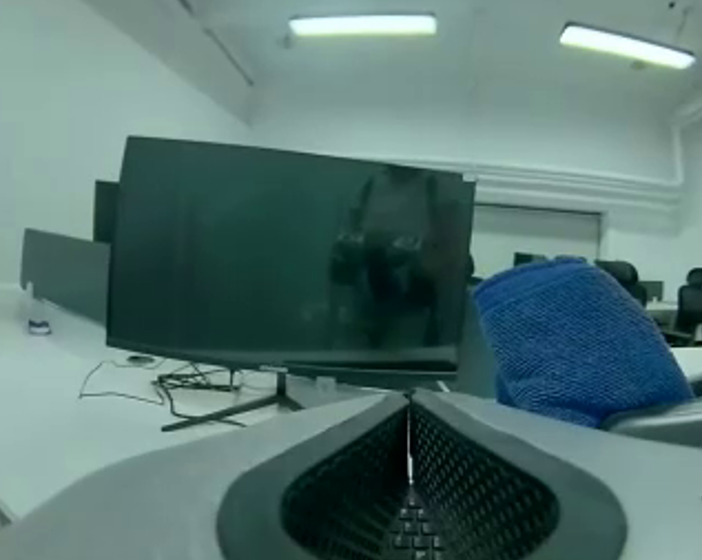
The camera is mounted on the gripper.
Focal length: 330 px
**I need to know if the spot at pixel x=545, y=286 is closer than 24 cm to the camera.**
Yes

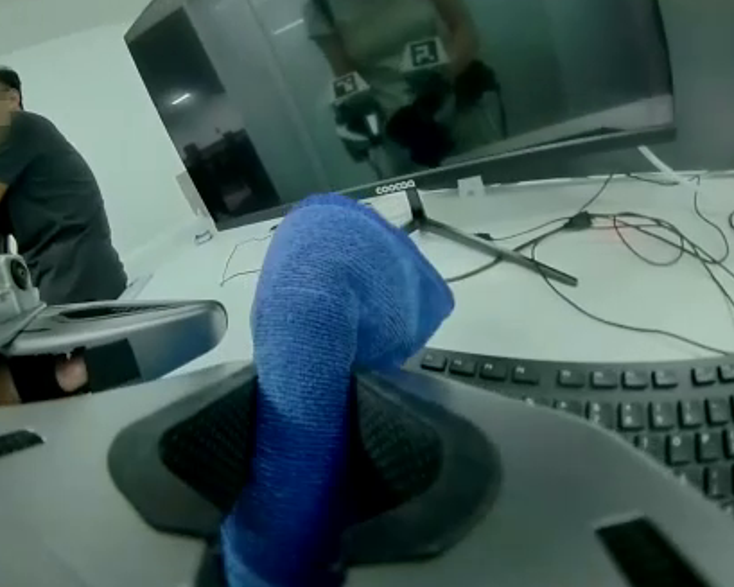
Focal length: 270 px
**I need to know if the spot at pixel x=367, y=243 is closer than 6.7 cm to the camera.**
No

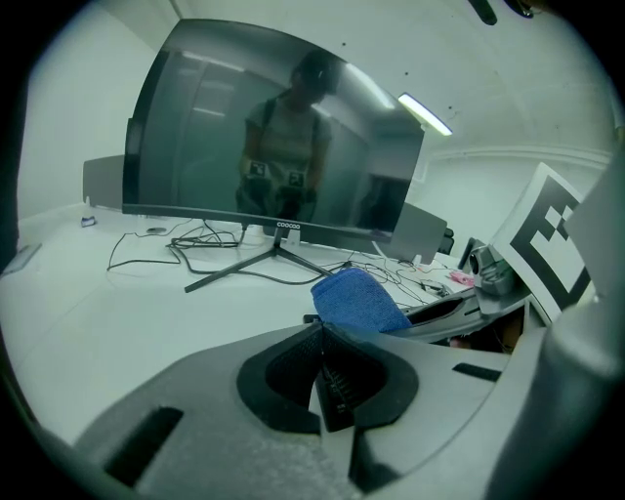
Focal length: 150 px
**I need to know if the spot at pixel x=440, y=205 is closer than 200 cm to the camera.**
No

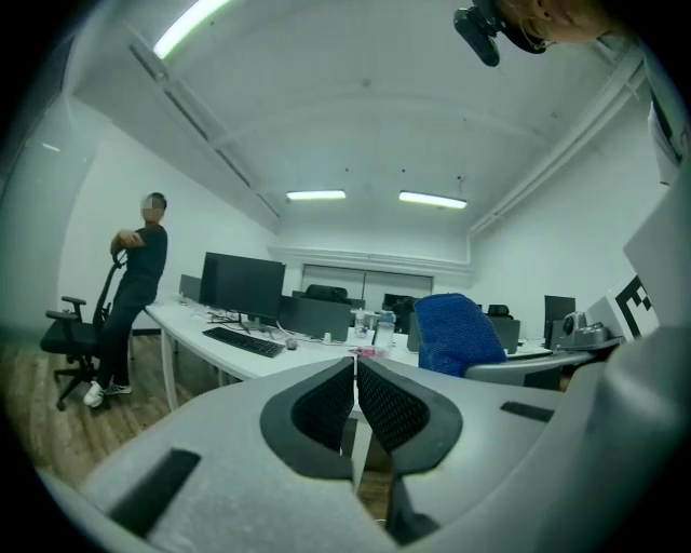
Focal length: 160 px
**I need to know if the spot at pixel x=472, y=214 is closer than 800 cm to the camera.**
Yes

